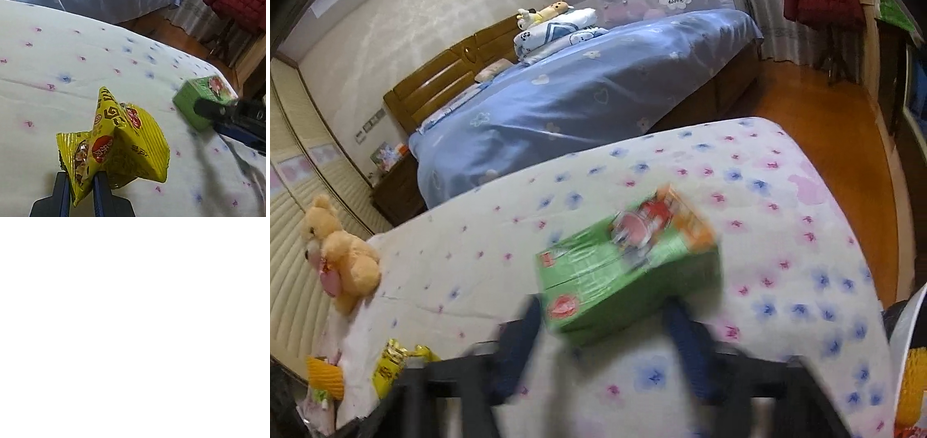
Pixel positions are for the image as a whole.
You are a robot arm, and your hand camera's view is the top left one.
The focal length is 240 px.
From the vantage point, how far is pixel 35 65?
20.6 cm

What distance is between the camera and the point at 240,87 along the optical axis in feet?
5.840

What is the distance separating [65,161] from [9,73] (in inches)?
4.54

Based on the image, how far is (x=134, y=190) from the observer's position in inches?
6.30

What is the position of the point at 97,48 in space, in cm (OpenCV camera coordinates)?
(-4.0, -7.1, 27.7)

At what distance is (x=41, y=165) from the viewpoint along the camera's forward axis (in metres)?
0.140

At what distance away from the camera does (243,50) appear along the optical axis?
2263mm

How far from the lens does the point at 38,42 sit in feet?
0.773

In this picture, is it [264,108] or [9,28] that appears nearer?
[264,108]

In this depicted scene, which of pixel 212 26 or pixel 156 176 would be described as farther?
pixel 212 26

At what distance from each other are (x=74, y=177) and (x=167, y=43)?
6.444 feet

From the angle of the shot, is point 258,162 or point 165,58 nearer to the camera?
point 258,162

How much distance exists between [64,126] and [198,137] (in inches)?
5.53

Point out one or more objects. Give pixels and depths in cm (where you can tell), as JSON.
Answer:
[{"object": "carton", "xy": [205, 95]}, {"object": "crumpled yellow snack wrapper", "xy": [114, 148], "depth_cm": 11.3}]

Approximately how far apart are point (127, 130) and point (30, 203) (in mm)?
69

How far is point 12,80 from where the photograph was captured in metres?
0.179

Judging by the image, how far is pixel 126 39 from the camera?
1.071 feet

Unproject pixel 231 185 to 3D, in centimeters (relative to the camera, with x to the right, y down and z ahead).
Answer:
(10.0, 7.2, 21.5)
